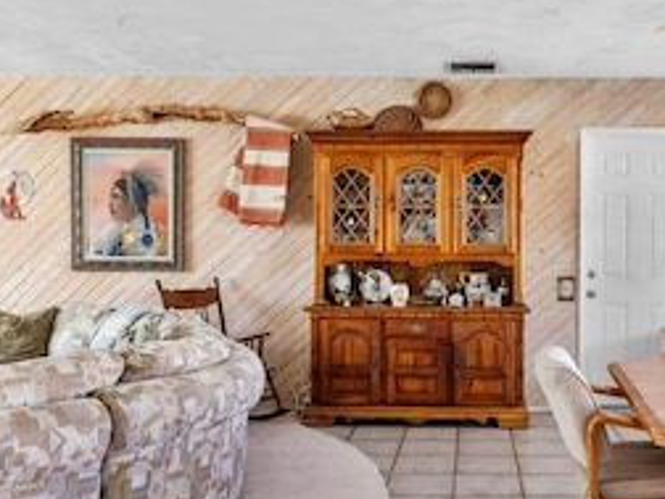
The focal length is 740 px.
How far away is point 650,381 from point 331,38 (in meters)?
2.74

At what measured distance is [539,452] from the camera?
4.26 metres

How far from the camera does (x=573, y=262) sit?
17.2 feet

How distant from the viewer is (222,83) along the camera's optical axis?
5.66 metres

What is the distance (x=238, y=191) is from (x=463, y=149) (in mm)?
1683

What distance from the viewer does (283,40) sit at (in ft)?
14.7

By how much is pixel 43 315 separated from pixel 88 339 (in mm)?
485

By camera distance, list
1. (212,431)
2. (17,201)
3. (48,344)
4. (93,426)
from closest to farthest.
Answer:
(93,426)
(212,431)
(48,344)
(17,201)

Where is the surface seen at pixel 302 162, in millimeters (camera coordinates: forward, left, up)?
(5587, 177, 641)

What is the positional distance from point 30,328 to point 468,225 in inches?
112

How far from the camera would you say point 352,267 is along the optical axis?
212 inches

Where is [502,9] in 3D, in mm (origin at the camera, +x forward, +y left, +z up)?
(3691, -889, 1228)

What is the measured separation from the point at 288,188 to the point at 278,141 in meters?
0.36

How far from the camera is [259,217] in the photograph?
549 centimetres

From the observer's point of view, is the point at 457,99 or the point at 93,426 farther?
the point at 457,99

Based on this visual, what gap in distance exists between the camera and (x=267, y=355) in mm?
5650

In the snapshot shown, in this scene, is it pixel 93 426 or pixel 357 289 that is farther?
pixel 357 289

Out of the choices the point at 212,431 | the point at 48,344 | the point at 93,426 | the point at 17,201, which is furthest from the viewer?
the point at 17,201

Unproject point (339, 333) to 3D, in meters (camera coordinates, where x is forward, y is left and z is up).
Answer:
(5.05, -0.08, -0.57)

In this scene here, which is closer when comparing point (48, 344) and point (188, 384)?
point (188, 384)

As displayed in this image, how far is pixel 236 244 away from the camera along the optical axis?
570cm

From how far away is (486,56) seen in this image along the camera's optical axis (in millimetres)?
4634

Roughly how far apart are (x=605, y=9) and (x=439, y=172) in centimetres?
174
